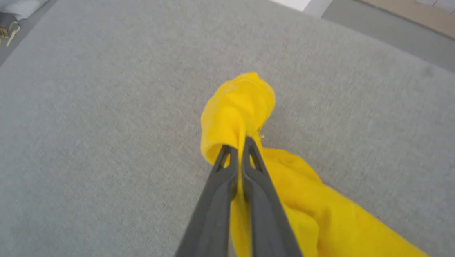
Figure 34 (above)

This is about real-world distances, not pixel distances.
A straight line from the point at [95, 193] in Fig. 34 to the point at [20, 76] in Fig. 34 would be 25.8 centimeters long.
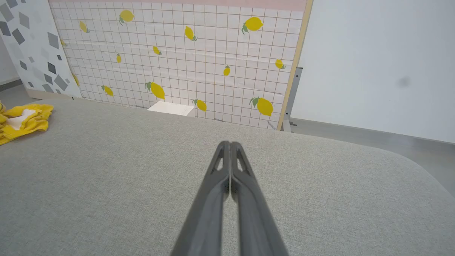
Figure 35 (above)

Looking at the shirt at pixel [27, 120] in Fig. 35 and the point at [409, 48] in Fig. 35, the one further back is the point at [409, 48] in Fig. 35.
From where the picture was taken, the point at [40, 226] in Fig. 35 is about 21.8 centimeters away.
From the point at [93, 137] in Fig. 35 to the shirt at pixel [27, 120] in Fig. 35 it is 14.7 centimeters.
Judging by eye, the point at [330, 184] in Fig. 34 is 16.3 centimeters from the camera.
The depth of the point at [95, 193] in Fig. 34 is 20.7 centimeters.
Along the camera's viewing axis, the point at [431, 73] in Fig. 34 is 18.2 centimeters out.
